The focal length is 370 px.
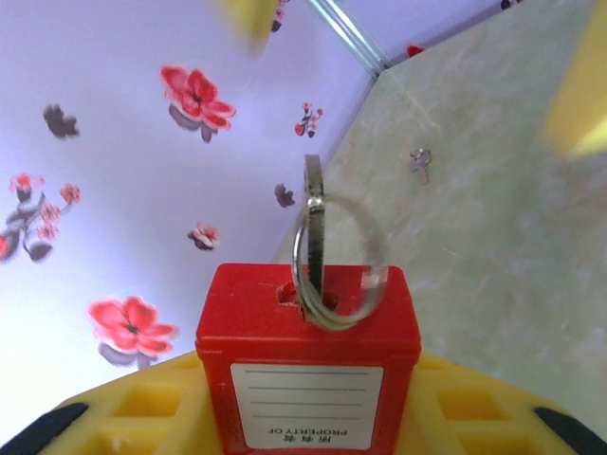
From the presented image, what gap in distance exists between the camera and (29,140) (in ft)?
1.464

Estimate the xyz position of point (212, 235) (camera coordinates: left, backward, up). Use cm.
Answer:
(13.5, -55.5, -1.2)

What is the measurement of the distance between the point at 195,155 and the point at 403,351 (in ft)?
1.722

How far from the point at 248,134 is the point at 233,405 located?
549 mm

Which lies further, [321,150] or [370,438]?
[321,150]

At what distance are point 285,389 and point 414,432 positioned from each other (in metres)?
0.024

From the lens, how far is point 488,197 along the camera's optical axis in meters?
0.316

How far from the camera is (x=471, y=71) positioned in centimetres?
44.9

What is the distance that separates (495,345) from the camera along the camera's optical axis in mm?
240

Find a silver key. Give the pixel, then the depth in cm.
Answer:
(313, 223), 6.3 cm

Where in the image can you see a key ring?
(341, 275)

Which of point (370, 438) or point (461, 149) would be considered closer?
point (370, 438)

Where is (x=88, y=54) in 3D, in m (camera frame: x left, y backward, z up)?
(0.279, -0.478, 0.224)

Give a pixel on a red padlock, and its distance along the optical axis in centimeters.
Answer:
(308, 352), 6.6 centimeters

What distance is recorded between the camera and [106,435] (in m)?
0.058

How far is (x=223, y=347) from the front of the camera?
0.217 ft

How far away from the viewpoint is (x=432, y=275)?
1.026 ft

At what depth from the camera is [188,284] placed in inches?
21.06

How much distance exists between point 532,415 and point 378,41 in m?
0.719

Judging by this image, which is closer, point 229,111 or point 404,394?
point 404,394
